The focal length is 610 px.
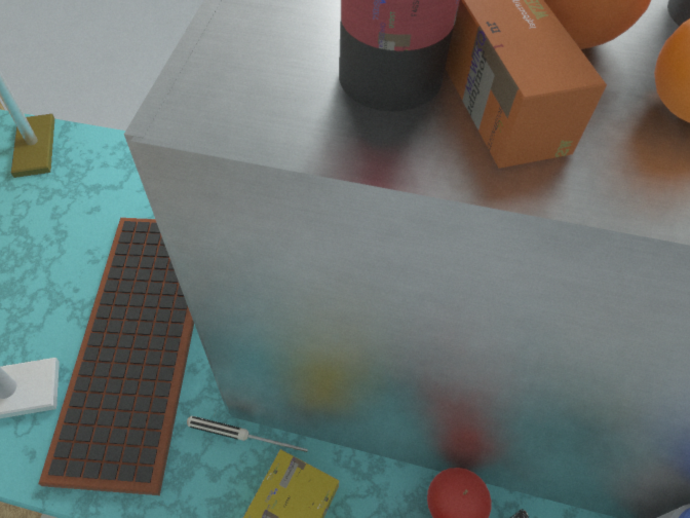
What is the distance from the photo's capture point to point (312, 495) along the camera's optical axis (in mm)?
617

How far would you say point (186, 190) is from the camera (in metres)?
0.35

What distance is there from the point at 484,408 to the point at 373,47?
31.4 centimetres

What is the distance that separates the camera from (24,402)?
67.1 cm

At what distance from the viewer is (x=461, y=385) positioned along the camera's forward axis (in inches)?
18.76

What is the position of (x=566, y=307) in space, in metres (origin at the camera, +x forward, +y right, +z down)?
(0.359, 0.126, 0.028)

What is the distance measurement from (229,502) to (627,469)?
0.38 m

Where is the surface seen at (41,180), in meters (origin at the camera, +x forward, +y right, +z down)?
(0.874, -0.450, -0.117)

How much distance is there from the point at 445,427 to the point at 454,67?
13.12 inches

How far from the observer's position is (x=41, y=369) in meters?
0.69

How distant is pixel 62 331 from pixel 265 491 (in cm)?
33.3

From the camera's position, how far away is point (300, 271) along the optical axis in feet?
1.29

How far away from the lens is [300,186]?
322 millimetres

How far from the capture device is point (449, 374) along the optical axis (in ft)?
1.53

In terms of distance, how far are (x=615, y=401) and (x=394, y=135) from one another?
25.5 centimetres

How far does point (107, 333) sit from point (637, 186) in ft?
2.00

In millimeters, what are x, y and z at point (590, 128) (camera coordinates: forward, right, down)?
(335, 131, -69)

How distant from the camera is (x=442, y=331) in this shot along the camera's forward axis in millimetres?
414
